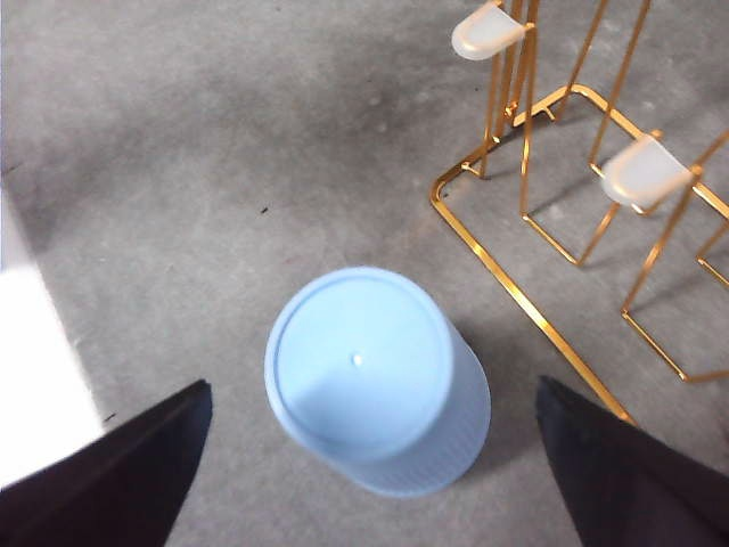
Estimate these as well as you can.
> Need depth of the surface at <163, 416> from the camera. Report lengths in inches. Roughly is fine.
4 inches
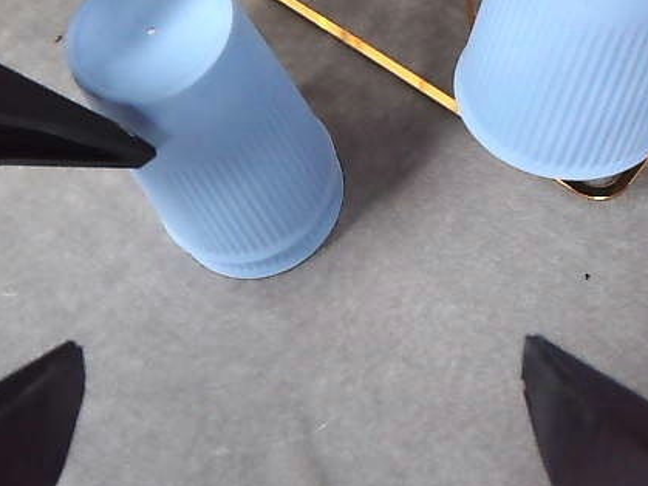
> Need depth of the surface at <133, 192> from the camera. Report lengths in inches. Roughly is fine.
13 inches
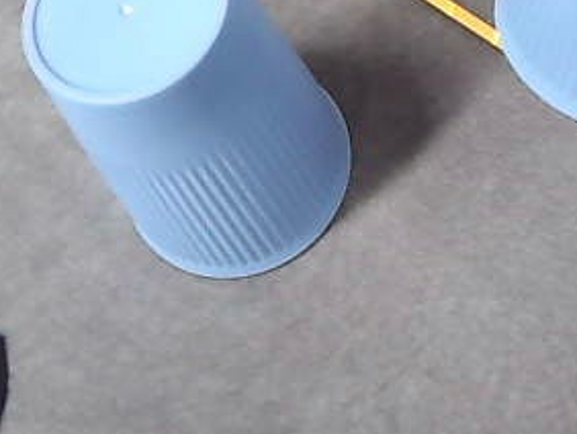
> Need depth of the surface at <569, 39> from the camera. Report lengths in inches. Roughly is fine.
9 inches
